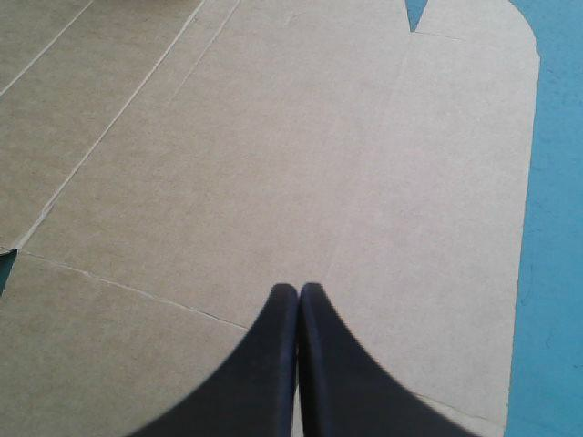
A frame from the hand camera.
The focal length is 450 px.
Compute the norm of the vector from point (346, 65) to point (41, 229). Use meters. ~0.25 m
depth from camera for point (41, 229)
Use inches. ~11 in
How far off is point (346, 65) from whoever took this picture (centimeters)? ~36 cm
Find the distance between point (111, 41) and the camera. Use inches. ~15 in
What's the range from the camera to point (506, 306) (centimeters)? ~25 cm
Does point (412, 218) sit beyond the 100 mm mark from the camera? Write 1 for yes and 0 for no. 1
